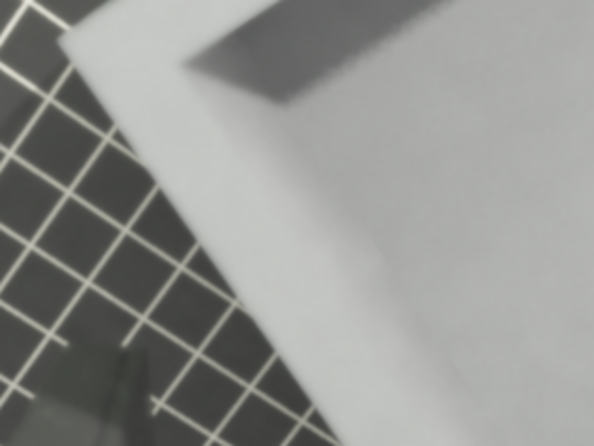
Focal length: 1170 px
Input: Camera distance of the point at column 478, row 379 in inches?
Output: About 5.9 inches.
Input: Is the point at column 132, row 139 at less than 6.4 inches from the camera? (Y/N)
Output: Y
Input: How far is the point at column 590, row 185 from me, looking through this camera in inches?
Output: The depth is 5.6 inches.
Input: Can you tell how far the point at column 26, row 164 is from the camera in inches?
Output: 5.6 inches from the camera.
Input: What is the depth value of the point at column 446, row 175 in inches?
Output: I'd estimate 5.6 inches.
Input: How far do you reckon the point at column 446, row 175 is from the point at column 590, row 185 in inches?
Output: I get 0.7 inches.
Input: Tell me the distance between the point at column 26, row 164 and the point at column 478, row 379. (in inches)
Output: I get 2.4 inches.
